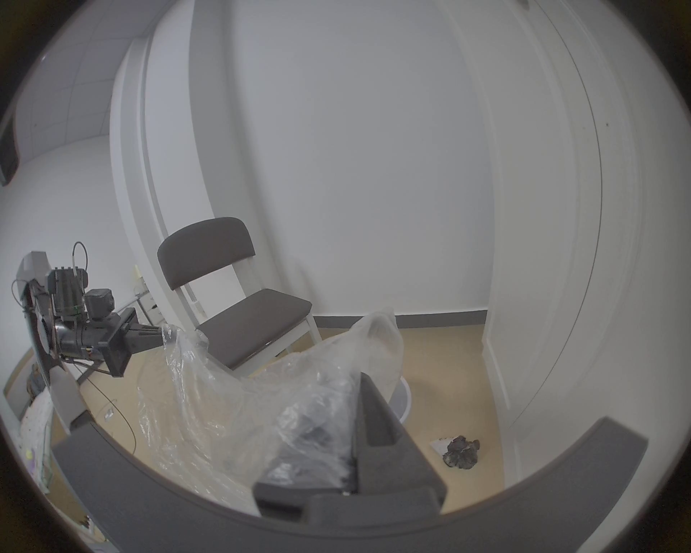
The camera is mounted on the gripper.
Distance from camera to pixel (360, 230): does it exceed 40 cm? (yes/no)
yes
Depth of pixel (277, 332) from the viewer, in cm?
I'd say 49 cm.
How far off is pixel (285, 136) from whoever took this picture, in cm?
Around 73 cm.
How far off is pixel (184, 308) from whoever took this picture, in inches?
23 in, roughly.
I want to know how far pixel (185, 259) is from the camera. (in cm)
Somewhere near 57 cm.
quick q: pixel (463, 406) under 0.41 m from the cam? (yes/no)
no
